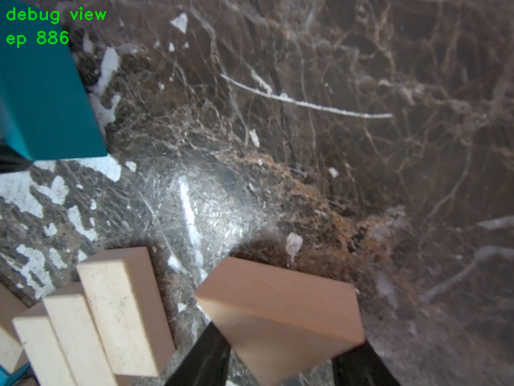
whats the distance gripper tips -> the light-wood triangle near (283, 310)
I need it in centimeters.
2.7 cm
